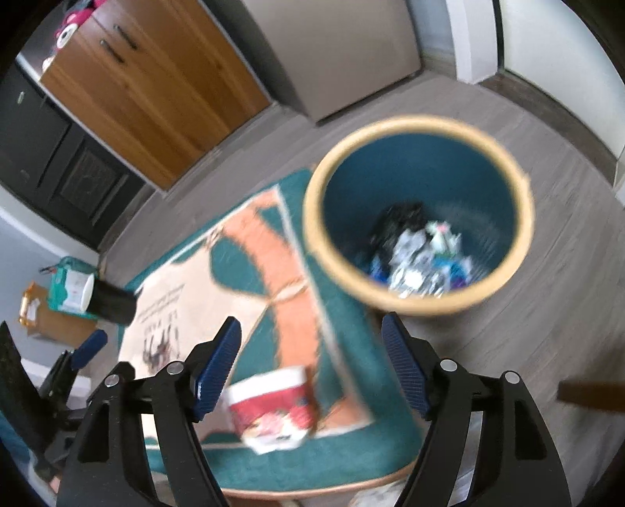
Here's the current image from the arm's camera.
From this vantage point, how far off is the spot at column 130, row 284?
434 millimetres
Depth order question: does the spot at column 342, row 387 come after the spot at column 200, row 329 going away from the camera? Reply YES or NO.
NO
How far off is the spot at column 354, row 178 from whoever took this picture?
325 millimetres
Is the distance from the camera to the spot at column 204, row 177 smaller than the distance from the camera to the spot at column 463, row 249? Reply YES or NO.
NO
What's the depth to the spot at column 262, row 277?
295 millimetres
